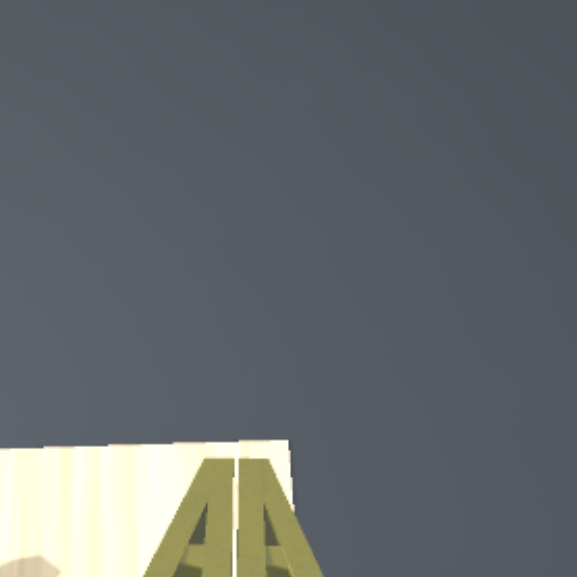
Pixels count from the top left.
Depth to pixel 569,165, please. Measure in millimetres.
300

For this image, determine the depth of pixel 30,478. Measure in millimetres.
212

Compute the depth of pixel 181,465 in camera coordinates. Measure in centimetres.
22.3

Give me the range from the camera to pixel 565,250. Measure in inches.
11.2

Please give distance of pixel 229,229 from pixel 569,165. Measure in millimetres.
145

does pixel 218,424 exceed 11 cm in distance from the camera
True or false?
True

